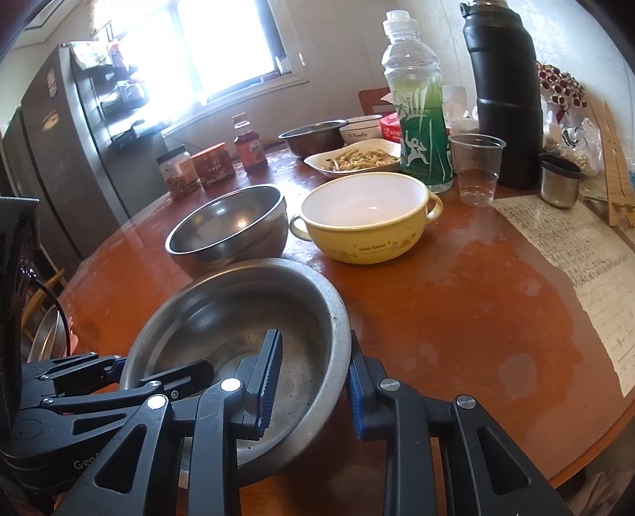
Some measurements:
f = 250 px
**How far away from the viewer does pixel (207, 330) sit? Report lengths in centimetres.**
About 16.5 cm

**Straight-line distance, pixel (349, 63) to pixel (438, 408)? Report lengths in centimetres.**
About 150.8 cm

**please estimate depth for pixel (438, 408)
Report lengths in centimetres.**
About 6.7 cm

